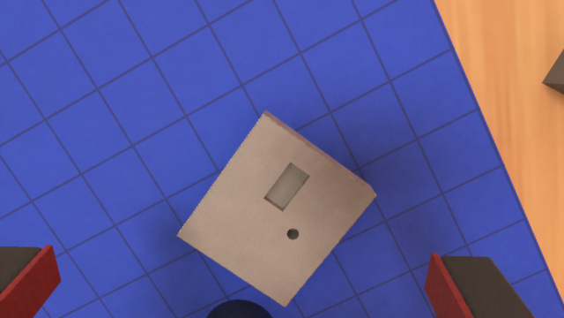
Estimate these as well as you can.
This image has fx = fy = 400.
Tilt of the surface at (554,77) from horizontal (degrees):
90
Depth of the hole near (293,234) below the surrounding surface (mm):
10
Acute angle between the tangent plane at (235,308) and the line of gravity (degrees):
3
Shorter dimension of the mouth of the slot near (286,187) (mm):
10
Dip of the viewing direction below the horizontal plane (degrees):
77
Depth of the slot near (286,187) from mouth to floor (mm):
4
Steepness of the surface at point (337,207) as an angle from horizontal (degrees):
0
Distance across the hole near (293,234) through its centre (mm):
5
